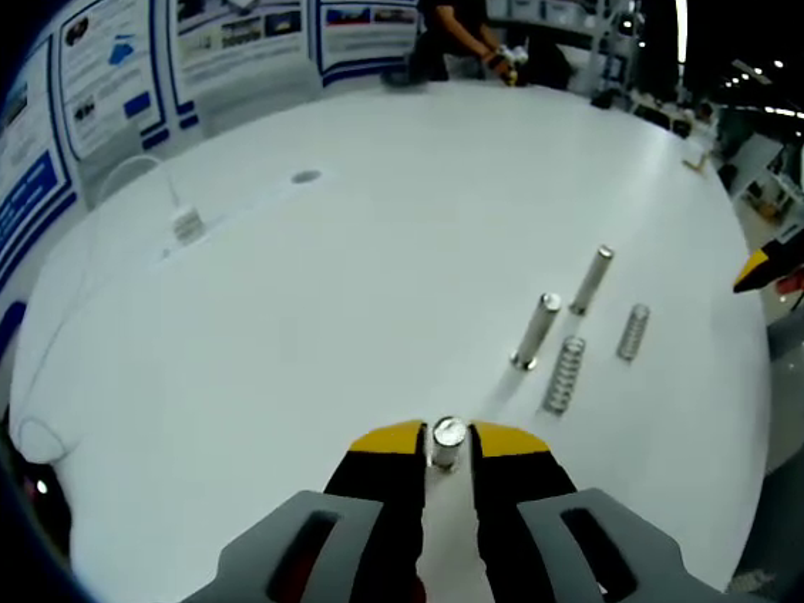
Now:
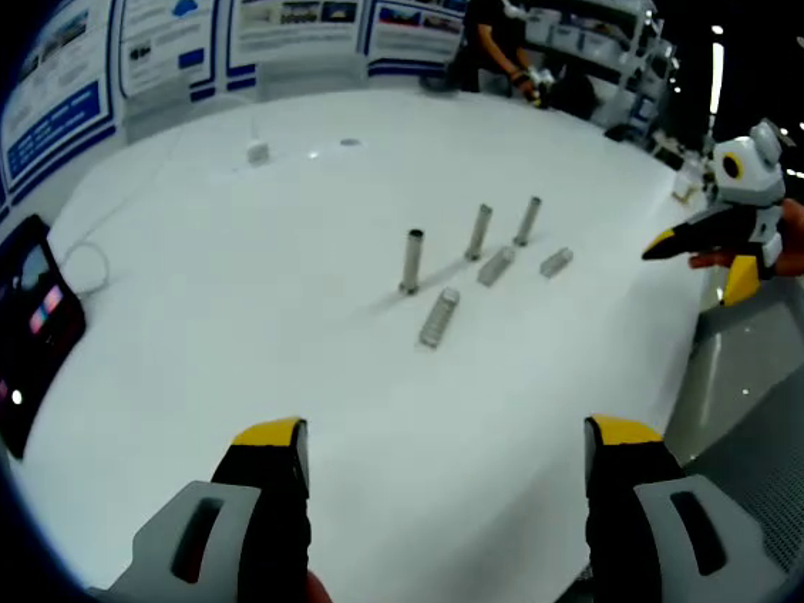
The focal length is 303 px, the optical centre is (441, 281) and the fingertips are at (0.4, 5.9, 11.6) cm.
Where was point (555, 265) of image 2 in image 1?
[634, 336]
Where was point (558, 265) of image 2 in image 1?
[637, 334]
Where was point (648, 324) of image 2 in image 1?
[738, 360]
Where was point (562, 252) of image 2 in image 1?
[636, 311]
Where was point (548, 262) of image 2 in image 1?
[626, 337]
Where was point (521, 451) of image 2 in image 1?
out of view
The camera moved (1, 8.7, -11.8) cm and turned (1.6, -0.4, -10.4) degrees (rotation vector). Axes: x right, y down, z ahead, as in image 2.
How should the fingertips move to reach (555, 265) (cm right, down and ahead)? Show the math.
Match in image 1: (634, 336)
Lens distortion: too large to triangulate
Estimated depth ≈ 29.7 cm
Right of the camera ≈ 11.7 cm
Down from the camera ≈ -1.7 cm
From the fingertips = (right, down, depth) - fingertips = (11.7, -1.7, 29.7) - (0.4, 5.9, 11.6) = (11.3, -7.6, 18.1) cm
Between the fingers? no
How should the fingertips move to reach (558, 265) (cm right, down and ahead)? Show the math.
Match in image 1: (637, 334)
Lens distortion: too large to triangulate
Estimated depth ≈ 30.0 cm
Right of the camera ≈ 12.2 cm
Down from the camera ≈ -1.7 cm
From the fingertips = (right, down, depth) - fingertips = (12.2, -1.7, 30.0) - (0.4, 5.9, 11.6) = (11.8, -7.6, 18.4) cm
Between the fingers? no
